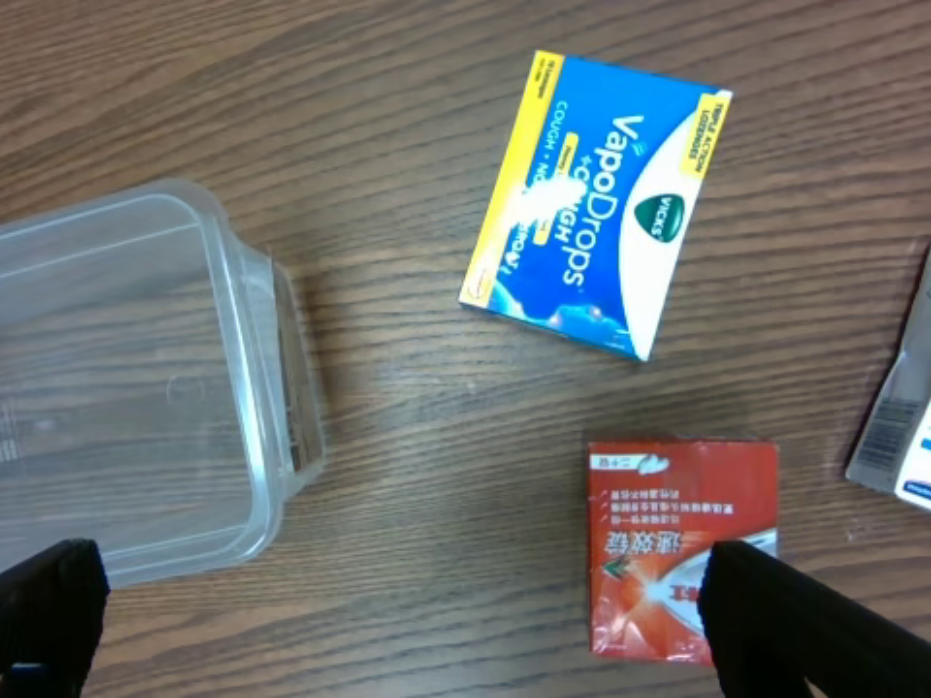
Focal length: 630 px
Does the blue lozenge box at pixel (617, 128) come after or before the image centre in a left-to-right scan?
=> after
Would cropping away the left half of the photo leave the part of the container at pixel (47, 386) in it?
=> no
